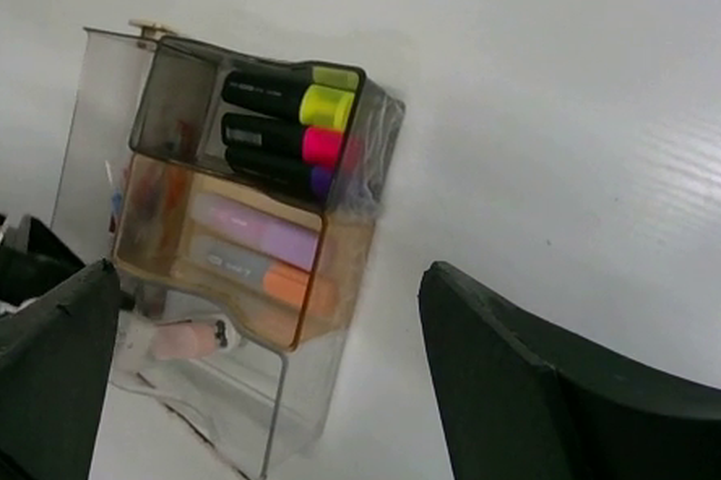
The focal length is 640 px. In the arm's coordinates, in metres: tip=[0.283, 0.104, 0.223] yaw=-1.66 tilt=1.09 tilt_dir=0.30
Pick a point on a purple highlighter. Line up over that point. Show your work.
Purple highlighter: at (234, 221)
Going straight down, the gripper lands at: (532, 259)
Offset right in the picture ≈ -0.190 m
Offset up in the picture ≈ 0.026 m
Picture right, in the arm's axes = (cos(yaw), sin(yaw)) = (cos(-1.66), sin(-1.66)) = (-0.089, -0.996)
Picture up, in the arm's axes = (-sin(yaw), cos(yaw)) = (0.996, -0.089)
Move = offset right · picture right + offset up · picture up = -0.190 · (-0.089, -0.996) + 0.026 · (0.996, -0.089) = (0.043, 0.187) m
Target = tip + move = (0.283, 0.104) + (0.043, 0.187) = (0.326, 0.291) m
Distance to move = √(0.043² + 0.187²) = 0.192 m
Lined up to begin with (within 0.02 m)? 0.192 ≥ 0.02, so no
